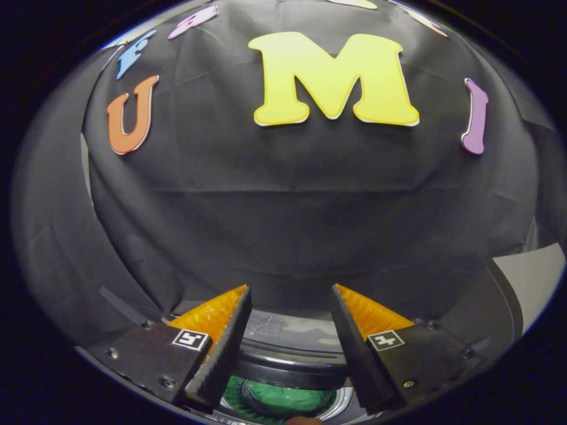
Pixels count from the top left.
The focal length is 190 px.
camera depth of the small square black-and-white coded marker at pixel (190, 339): 6.0 cm
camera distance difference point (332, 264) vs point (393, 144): 21.7 cm
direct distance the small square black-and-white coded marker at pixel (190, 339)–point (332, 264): 55.6 cm
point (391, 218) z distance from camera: 44.7 cm
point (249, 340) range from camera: 22.4 cm
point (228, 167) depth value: 44.8 cm
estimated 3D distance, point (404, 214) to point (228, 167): 47.9 cm
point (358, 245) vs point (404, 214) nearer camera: point (404, 214)
